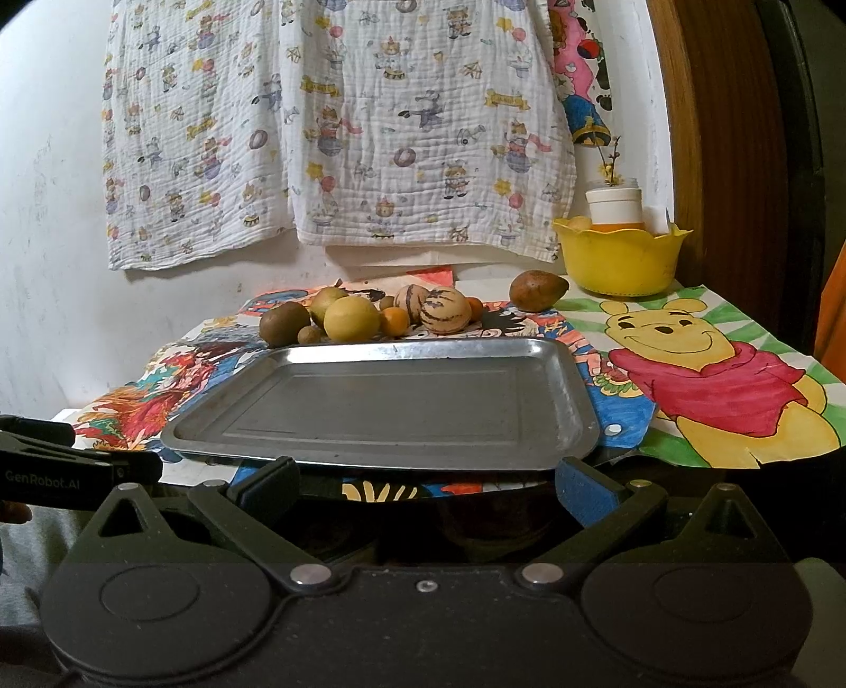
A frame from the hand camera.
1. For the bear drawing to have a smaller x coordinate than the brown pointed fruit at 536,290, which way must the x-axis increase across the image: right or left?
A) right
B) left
B) left
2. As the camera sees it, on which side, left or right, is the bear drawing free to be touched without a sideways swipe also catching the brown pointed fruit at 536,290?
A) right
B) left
A) right
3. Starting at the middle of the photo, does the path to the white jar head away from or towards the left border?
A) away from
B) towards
A) away from
